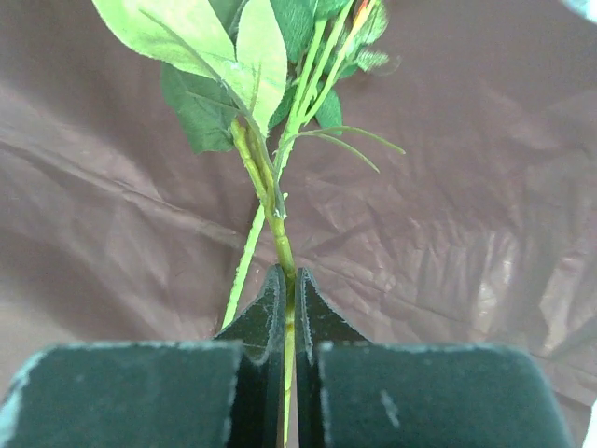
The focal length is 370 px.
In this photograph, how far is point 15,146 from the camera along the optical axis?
0.153 meters

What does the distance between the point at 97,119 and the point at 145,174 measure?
0.031 meters

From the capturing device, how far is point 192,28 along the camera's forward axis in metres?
0.125

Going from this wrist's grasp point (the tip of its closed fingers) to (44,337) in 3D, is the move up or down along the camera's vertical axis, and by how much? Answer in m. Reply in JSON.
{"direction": "down", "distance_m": 0.029}

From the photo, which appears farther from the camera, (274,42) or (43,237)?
(43,237)

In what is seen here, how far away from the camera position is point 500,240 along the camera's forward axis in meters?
0.281

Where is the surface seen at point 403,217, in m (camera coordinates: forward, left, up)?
(0.247, -0.072, 0.005)

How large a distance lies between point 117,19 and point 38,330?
133 mm

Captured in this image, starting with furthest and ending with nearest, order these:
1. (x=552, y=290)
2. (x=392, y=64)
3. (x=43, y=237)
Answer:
(x=552, y=290) > (x=392, y=64) > (x=43, y=237)

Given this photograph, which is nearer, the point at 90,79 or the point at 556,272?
the point at 90,79

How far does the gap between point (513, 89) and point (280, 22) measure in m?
0.195

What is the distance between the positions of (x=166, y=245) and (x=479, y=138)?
0.230m

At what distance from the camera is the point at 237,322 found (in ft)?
0.295

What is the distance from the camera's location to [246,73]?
131 mm

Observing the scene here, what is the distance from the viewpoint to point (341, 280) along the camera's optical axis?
23.0cm

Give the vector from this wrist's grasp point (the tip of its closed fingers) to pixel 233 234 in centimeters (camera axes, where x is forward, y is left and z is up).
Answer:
(4.7, 3.2, 1.6)

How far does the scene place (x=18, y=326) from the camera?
0.155 metres

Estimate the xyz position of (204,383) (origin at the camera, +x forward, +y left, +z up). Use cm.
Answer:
(3.2, 0.8, -1.4)

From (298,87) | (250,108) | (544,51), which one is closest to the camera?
(250,108)

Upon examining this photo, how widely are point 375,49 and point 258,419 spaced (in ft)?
0.753

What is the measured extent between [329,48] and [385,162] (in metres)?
0.080

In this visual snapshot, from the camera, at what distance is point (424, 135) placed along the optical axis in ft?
0.819

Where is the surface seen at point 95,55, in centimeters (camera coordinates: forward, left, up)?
(16.3, 9.1, 7.7)

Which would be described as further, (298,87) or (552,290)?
(552,290)

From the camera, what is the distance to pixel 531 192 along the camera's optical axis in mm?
283

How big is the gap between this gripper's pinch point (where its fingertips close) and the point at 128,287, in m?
0.085

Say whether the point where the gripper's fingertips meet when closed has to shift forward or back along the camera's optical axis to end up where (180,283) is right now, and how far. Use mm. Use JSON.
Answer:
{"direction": "forward", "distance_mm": 38}
